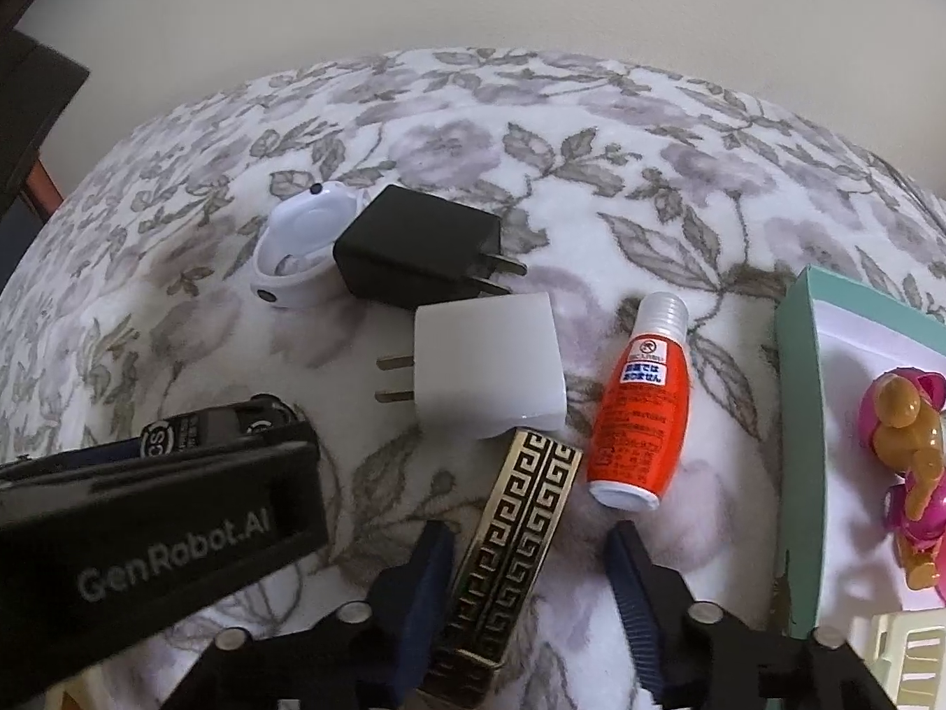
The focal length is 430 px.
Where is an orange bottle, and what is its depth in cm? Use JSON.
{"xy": [631, 415], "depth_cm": 12.0}
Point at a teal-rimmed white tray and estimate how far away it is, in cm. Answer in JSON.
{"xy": [796, 346], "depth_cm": 12.9}
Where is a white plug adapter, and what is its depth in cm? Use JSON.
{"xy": [487, 365], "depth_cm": 11.9}
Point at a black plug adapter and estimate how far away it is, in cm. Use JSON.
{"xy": [413, 244], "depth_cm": 13.7}
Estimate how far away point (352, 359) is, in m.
0.150
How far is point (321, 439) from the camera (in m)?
0.137
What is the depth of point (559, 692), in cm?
10.6
